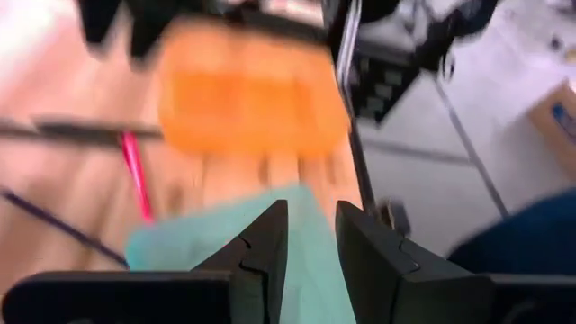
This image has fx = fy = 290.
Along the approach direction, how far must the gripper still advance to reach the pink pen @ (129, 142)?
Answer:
~0.257 m.
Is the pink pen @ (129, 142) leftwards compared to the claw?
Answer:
Yes.
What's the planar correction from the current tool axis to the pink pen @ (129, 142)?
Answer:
Left by 0.215 m; down by 0.044 m.
